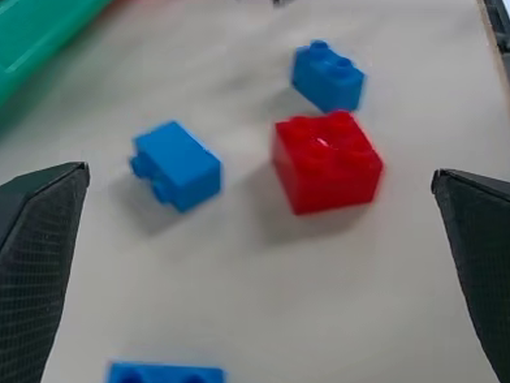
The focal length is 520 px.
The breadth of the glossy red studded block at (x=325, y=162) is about 3.8 centimetres.
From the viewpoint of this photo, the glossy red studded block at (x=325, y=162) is 18.3 centimetres away.
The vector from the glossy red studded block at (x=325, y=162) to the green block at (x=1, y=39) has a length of 13.6 centimetres.
